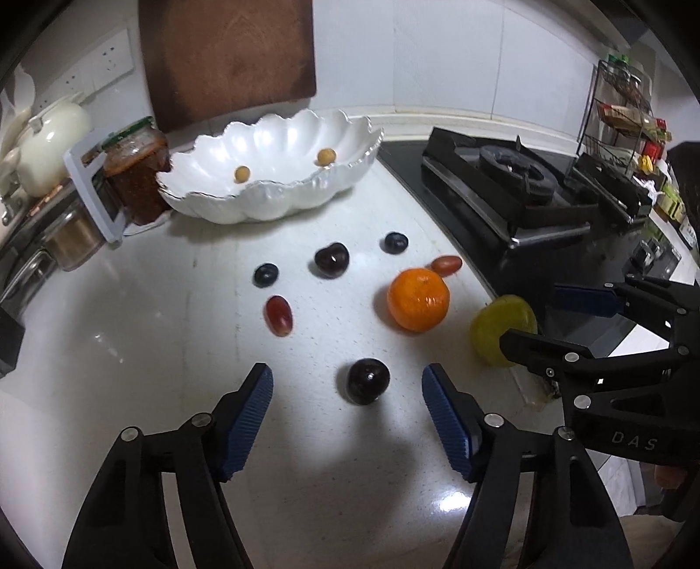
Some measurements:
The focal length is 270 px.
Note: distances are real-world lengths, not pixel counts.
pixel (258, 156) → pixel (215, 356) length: 328 millimetres
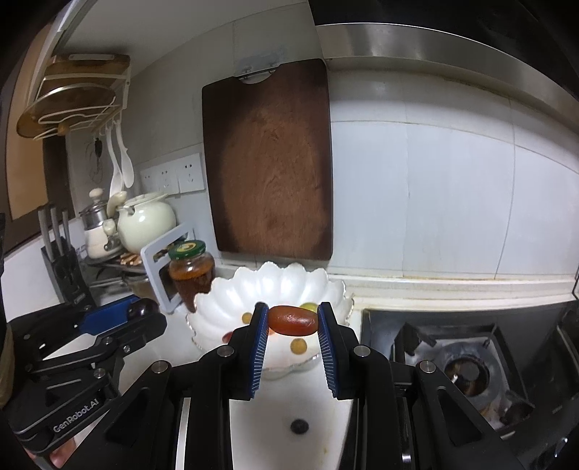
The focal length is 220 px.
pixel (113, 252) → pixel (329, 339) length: 622 millimetres
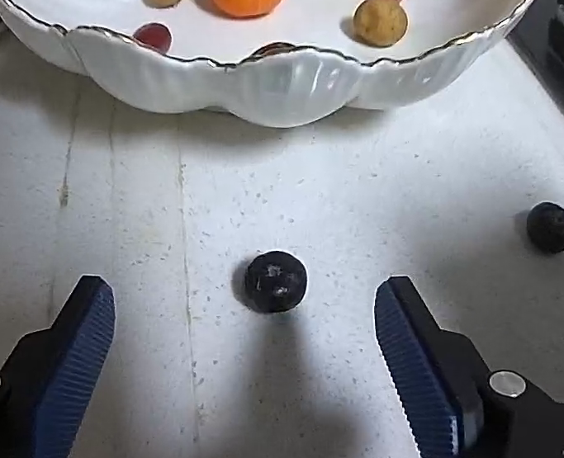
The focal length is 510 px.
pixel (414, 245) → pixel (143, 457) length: 124 millimetres
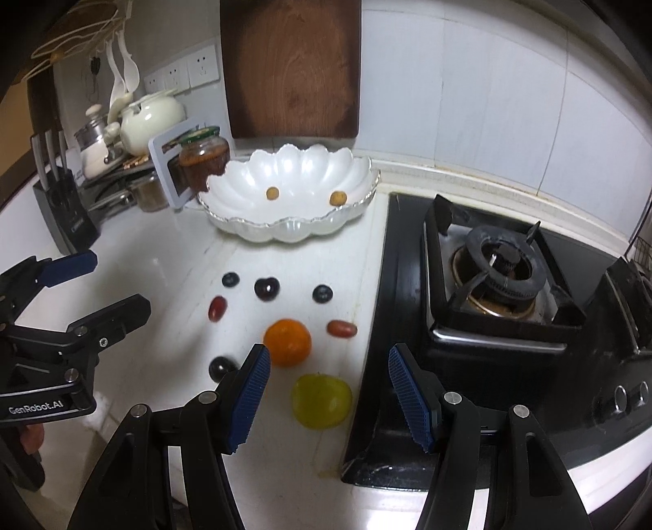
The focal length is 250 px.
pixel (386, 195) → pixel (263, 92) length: 312 millimetres
